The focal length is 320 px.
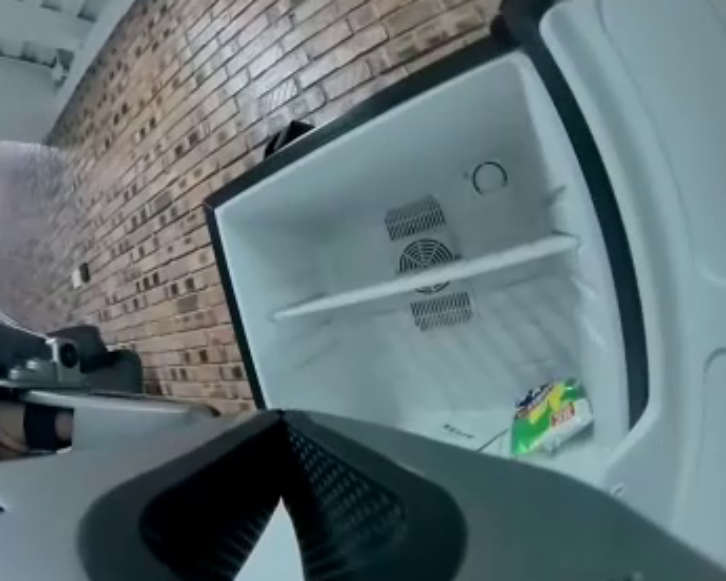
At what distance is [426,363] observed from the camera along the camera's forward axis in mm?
502

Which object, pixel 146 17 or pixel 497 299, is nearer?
pixel 497 299

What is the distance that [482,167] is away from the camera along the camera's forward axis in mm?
412

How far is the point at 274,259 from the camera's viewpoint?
17.06 inches

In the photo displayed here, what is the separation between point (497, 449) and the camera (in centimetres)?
39.1

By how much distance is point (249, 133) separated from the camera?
70.2 cm

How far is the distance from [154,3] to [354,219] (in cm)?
123.7

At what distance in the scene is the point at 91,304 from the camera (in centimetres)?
121.8

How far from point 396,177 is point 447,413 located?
1.183ft

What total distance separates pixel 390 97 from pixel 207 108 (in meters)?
0.753

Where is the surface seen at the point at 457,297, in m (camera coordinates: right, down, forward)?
(0.136, 0.012, 0.465)

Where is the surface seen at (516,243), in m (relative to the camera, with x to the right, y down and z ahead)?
(0.206, -0.058, 0.416)

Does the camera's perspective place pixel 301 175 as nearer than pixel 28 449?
No

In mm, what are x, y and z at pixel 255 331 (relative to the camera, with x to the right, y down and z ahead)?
(-133, 54, 383)

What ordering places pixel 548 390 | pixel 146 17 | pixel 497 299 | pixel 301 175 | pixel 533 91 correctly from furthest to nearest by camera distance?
pixel 146 17, pixel 497 299, pixel 548 390, pixel 301 175, pixel 533 91

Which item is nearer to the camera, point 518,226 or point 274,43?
point 518,226

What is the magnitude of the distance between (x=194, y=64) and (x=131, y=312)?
0.973 m

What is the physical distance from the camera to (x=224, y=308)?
33.26 inches

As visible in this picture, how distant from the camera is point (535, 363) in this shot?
0.430 metres

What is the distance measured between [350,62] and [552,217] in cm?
52.5

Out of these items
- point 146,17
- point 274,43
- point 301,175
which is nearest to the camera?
point 301,175

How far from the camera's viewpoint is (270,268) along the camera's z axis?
422mm

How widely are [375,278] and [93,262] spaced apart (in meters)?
1.413
